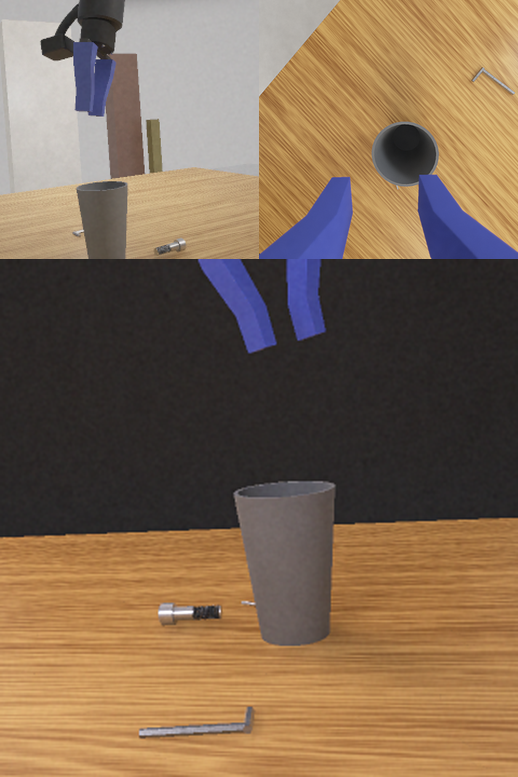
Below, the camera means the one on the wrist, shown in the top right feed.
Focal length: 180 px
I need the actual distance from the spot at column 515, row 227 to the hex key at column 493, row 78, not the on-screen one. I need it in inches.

The distance of the spot at column 515, row 227 from the hex key at column 493, row 78 is about 10.3 inches.

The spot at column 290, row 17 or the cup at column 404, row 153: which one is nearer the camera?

Of the cup at column 404, row 153 and the spot at column 290, row 17, the one nearer the lens is the cup at column 404, row 153.

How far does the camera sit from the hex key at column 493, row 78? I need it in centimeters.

The range from the camera to the hex key at column 493, row 78 is 27.8 centimeters.

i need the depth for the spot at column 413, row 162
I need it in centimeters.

From the viewpoint of this photo, the spot at column 413, row 162 is 25.8 centimeters away.

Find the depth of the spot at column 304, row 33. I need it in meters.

The distance from the camera to the spot at column 304, row 33 is 1.013 meters.

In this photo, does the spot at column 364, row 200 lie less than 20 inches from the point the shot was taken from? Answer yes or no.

Yes.

